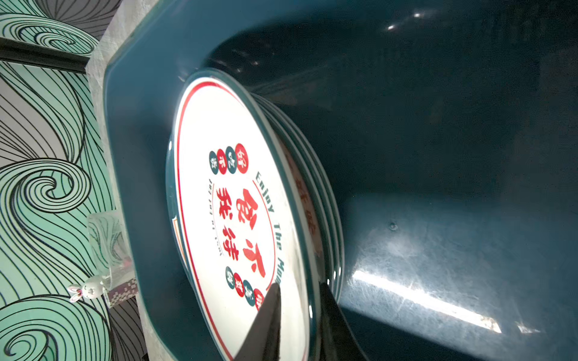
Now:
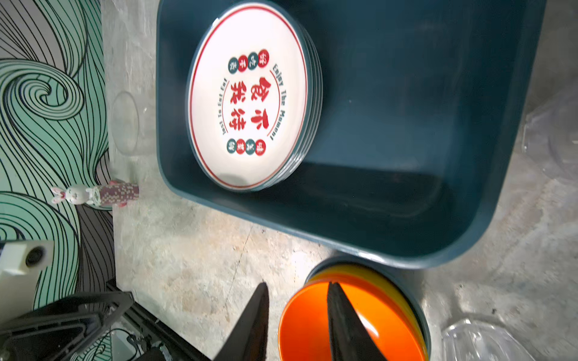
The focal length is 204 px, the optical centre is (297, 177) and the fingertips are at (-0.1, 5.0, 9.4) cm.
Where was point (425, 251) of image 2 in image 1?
out of view
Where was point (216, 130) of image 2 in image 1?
[212, 246]
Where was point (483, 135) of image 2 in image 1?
out of view
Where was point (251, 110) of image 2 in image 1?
[241, 237]
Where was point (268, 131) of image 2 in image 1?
[266, 282]
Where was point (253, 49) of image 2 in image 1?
[228, 142]
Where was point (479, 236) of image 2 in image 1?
out of view
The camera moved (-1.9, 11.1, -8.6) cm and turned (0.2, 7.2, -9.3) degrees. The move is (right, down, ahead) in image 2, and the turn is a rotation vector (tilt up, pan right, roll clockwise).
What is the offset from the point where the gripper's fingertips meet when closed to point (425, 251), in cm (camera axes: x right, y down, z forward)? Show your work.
Match in image 1: out of view, so can't triangulate
Depth by eye: about 13.6 cm
Right of the camera: about 8.5 cm
Down from the camera: about 4.7 cm
From the fingertips = (right, down, depth) - fingertips = (8.5, 4.7, 13.6) - (-0.1, 5.0, 9.4) = (8.6, -0.3, 4.2) cm
Is that point where the fingertips would close? no
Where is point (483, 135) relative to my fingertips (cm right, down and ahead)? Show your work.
Match in image 1: out of view, so can't triangulate
Depth by eye: about 13.2 cm
Right of the camera = (x - centre x) * depth / focal length = (483 - 297) * 13.2 / 204 = 12.0 cm
Down from the camera = (y - centre y) * depth / focal length = (135 - 177) * 13.2 / 204 = -2.7 cm
From the fingertips = (right, down, depth) - fingertips = (12.0, -2.7, 13.2) - (-0.1, 5.0, 9.4) = (12.1, -7.7, 3.8) cm
Is that point where the fingertips would close? no
